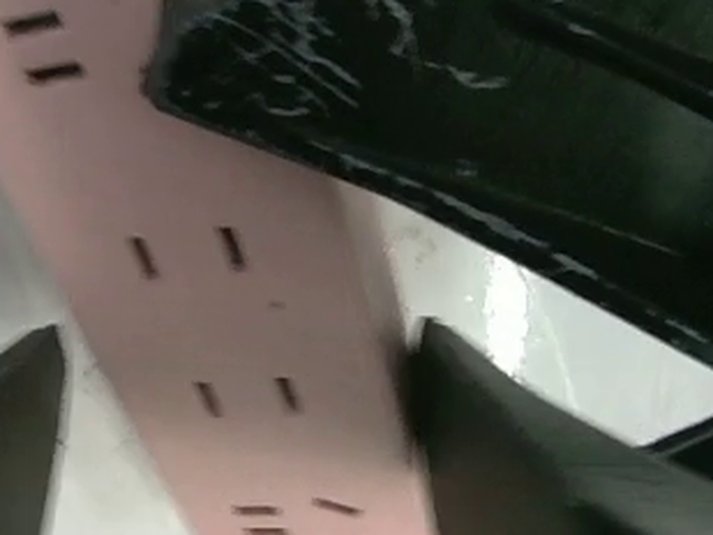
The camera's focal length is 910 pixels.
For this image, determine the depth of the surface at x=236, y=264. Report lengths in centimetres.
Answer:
The surface at x=236, y=264 sits about 11.8 cm away.
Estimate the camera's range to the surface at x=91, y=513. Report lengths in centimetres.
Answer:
Roughly 18.6 cm.
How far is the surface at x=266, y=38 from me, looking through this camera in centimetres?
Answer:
It's 9.0 cm away.
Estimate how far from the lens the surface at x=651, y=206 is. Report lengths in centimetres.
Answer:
Approximately 10.2 cm.
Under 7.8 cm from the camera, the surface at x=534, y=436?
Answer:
Nope
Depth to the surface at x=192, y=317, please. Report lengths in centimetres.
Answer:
Estimated at 12.3 cm.
